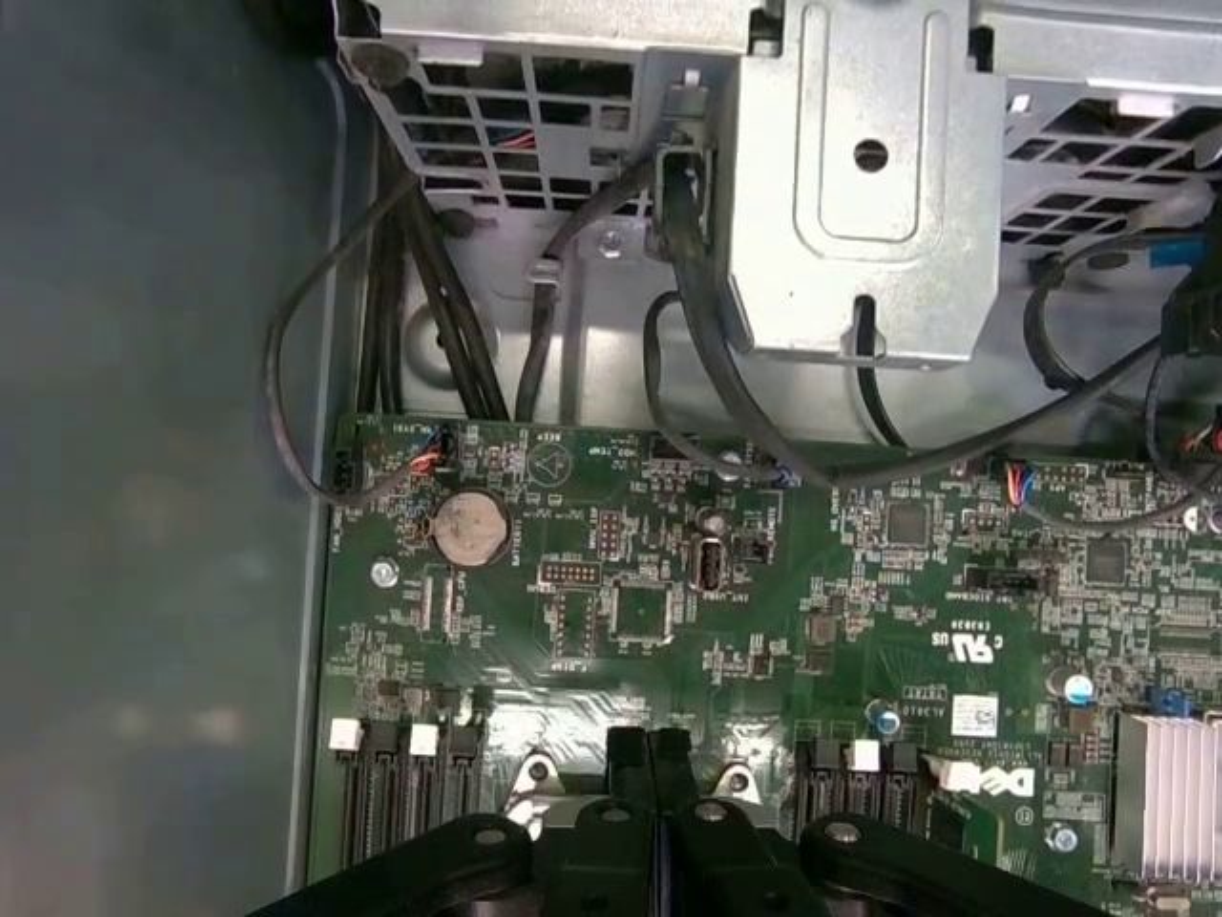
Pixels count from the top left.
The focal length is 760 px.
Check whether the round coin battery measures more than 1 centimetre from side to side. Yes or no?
yes
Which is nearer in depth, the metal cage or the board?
The metal cage is closer to the camera.
